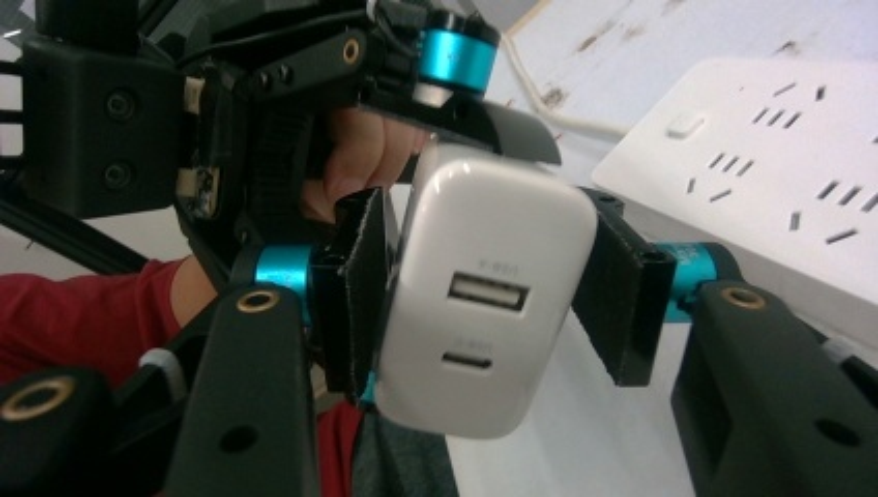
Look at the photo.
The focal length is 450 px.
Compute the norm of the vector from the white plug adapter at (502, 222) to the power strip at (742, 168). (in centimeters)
14 cm

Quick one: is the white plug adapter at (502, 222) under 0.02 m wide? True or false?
False

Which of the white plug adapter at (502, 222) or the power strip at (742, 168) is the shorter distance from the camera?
The white plug adapter

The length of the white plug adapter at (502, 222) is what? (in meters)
0.06 m

